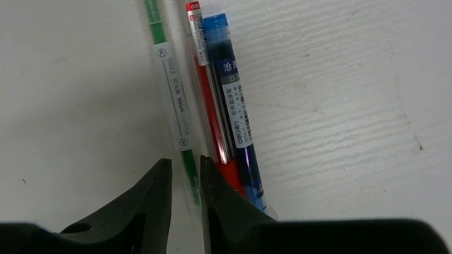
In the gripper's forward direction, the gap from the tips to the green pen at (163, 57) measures 29 millimetres.
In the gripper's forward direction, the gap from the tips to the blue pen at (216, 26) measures 33 millimetres.
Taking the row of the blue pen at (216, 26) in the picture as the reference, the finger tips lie below it.
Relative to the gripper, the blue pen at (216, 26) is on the right.
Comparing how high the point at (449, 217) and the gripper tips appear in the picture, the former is lower.
